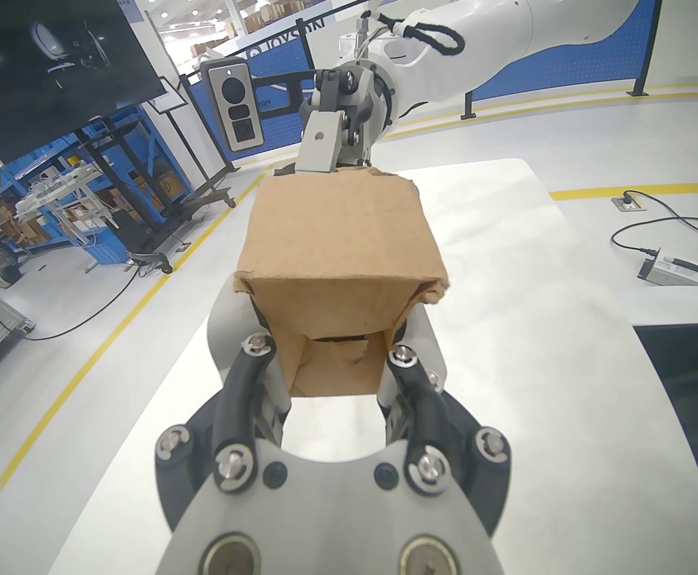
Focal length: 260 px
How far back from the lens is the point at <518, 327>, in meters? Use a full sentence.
In camera coordinates, the point at <518, 327> has a depth of 0.307 m.
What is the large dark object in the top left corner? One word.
Screen
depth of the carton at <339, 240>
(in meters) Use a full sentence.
The depth of the carton at <339, 240> is 0.084 m.
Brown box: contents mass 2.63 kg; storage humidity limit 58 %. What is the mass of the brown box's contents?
The contents of the brown box have a mass of 2.63 kg.
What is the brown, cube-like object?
It is a cardboard box.
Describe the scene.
A robot gripper holds a brown cardboard box over a white table, with a white robot arm on the far side. Around it is a bright industrial space with a pale floor, yellow floor lines and blue barrier panels. A large dark screen on a stand and shelves of goods are on the left.
